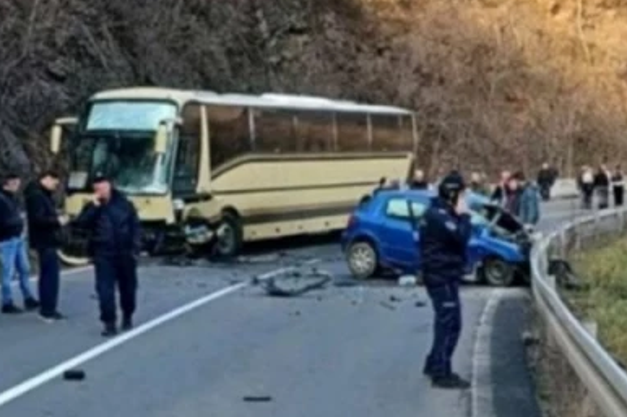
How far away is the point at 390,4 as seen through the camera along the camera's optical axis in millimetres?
64731

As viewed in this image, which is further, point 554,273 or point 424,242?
point 554,273

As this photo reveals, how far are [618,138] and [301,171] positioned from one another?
3263 cm

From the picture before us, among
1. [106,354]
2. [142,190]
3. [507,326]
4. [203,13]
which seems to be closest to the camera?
[106,354]

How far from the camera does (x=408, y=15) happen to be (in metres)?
64.5

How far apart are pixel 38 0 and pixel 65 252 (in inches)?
349

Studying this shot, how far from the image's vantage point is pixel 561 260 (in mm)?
21985

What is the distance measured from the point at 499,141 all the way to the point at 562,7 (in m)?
12.2

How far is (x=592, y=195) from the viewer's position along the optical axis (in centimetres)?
5063

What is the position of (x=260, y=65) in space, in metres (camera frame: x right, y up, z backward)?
(-1.75, 4.74, -50.89)

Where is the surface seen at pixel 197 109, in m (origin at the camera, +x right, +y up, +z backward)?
(-2.39, 2.04, -31.55)

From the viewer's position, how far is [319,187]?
37.4 meters

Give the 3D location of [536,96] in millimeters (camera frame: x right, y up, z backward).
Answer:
(9440, 4738, -65146)

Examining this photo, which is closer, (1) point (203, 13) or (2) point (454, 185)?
(2) point (454, 185)

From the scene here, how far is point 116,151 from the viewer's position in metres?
30.8

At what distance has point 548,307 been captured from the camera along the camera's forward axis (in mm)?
12445

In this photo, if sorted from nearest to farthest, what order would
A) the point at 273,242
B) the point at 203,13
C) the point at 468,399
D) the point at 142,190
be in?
the point at 468,399
the point at 142,190
the point at 273,242
the point at 203,13

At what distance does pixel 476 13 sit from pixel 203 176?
37153 millimetres

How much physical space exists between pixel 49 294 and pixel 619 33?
56.9 m

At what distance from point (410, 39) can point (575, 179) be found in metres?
8.71

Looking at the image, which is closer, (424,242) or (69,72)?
(424,242)

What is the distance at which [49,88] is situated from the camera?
3527 centimetres

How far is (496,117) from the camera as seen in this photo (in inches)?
2473
